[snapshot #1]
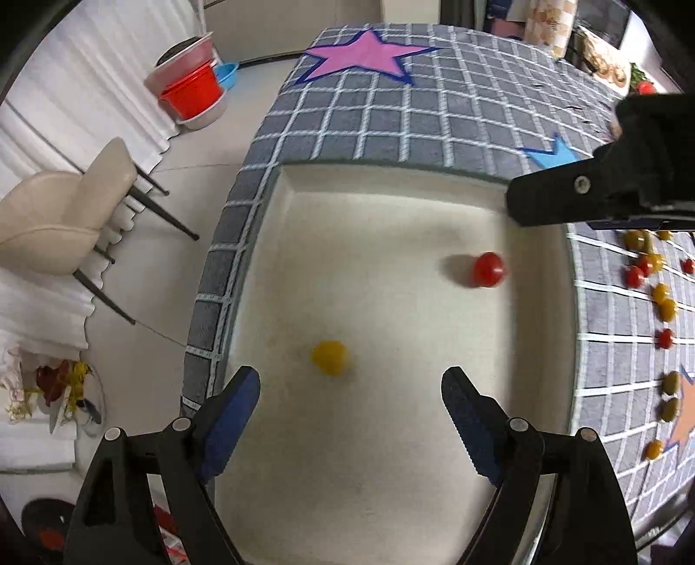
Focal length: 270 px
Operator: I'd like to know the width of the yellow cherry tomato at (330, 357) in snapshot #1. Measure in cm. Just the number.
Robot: 2.1
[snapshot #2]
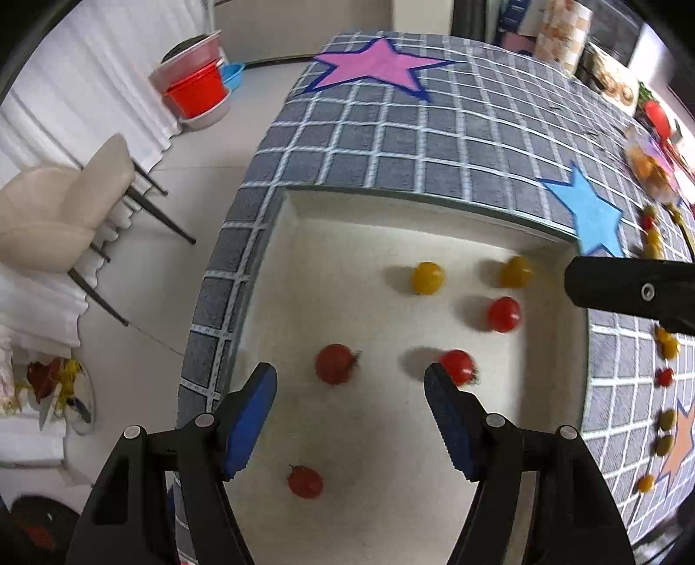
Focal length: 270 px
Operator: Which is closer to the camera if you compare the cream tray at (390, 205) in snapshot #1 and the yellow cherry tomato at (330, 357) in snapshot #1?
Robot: yellow cherry tomato
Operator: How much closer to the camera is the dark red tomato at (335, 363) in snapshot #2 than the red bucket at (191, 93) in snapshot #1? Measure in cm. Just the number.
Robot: 72.4
